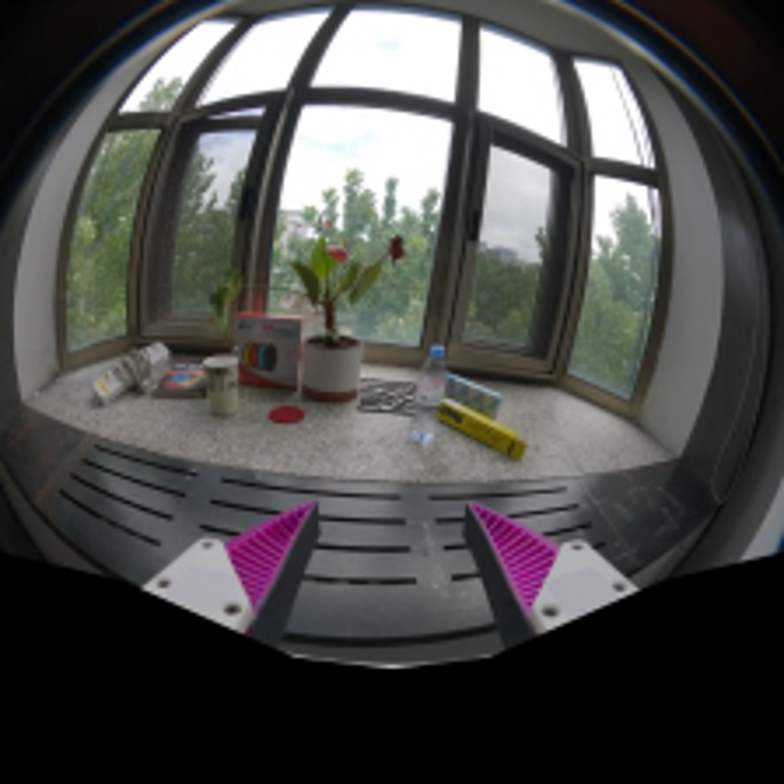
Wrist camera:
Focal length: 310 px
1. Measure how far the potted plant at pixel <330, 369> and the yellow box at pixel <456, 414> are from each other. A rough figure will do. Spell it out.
Thirty-five centimetres.
